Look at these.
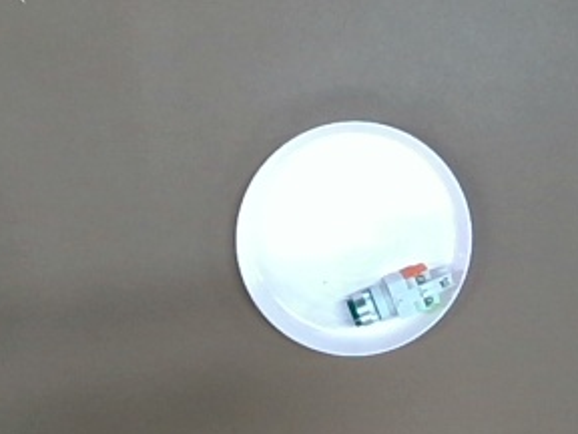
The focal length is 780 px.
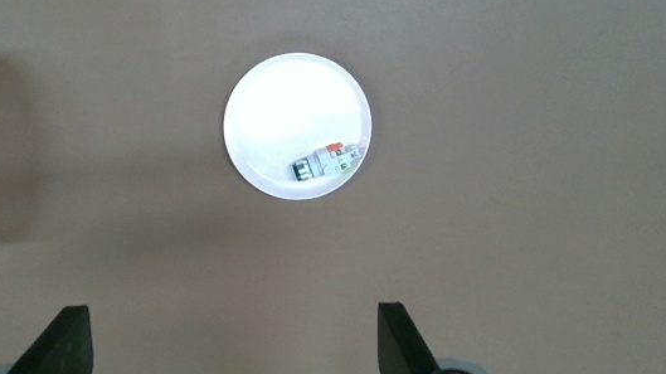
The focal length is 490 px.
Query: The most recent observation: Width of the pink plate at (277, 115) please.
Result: 7.3 in
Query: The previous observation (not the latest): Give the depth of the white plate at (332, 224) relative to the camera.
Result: 24.5 in
